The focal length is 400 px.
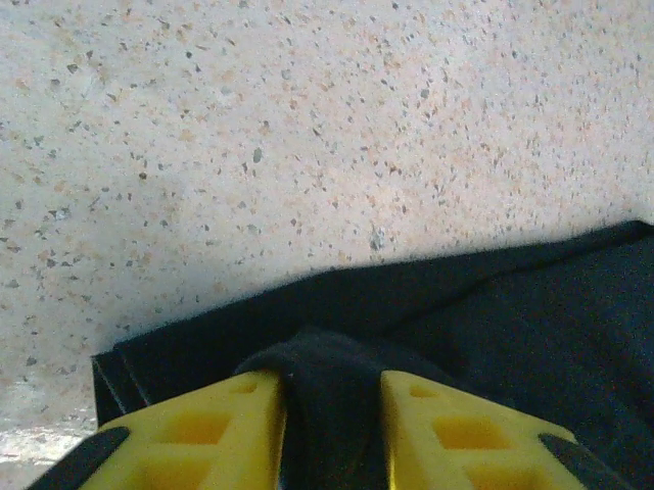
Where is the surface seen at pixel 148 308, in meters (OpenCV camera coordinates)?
(-0.063, 0.023, 0.140)

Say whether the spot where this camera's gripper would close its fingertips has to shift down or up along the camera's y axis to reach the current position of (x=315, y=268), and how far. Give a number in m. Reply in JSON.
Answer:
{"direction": "up", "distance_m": 0.024}

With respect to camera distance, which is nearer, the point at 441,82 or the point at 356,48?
the point at 356,48

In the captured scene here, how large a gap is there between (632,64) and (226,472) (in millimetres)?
314

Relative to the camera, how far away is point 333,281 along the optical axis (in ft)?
0.550

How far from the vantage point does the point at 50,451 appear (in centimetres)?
13.1

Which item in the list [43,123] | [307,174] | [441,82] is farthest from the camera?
[441,82]

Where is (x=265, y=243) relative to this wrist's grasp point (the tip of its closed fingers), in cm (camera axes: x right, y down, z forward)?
(-2.5, -3.5, 6.3)

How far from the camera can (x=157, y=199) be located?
13.8 centimetres

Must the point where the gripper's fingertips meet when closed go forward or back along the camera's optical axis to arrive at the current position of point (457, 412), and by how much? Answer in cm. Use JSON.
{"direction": "back", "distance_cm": 2.3}

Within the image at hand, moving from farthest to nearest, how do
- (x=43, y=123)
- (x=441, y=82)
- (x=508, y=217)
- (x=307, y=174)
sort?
(x=508, y=217) → (x=441, y=82) → (x=307, y=174) → (x=43, y=123)

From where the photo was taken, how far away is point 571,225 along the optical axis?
23.4 cm

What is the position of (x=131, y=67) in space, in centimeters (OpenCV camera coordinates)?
(-6.5, -5.9, 13.1)

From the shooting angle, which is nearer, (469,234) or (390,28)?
(390,28)

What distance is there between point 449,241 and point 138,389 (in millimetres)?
146

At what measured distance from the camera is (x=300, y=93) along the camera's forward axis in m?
0.157

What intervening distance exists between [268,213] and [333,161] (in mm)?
35

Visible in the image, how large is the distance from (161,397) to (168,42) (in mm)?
118

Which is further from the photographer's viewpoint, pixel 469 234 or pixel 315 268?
pixel 469 234

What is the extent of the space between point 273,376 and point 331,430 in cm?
2.0

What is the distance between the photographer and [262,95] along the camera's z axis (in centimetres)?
15.0

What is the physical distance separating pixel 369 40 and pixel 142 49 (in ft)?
0.295

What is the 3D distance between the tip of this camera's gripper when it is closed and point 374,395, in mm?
12

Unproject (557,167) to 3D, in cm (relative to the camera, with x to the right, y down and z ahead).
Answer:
(13.1, -4.4, 22.4)

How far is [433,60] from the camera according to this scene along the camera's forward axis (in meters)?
0.182

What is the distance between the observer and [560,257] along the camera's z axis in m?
0.226

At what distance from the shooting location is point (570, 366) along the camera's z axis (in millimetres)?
211
